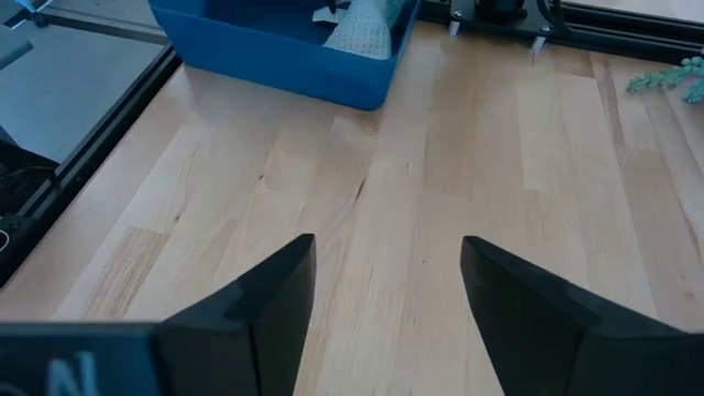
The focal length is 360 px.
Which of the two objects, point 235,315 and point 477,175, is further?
point 477,175

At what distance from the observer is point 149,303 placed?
25.4 centimetres

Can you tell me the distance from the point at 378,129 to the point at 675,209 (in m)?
0.282

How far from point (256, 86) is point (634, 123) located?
41.2cm

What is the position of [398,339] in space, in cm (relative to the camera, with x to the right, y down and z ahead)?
(3.4, 10.0, 24.9)

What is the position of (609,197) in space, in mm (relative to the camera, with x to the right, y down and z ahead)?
(241, 1, 327)

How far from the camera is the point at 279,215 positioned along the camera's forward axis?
30.0cm

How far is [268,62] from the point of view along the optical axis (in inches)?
14.13

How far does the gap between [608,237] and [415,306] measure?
18.4cm

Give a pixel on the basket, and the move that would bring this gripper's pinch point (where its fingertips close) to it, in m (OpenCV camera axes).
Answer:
(285,50), offset (-0.072, -0.158, 0.231)

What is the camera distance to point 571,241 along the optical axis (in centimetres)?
29.9

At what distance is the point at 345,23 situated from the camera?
0.383 metres

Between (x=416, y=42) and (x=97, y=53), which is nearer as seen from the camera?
(x=416, y=42)

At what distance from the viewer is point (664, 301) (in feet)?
0.897

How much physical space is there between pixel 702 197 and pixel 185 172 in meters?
0.479

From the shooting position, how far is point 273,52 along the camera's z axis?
34.7cm

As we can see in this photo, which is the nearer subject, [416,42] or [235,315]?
[235,315]

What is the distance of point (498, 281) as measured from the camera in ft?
0.275
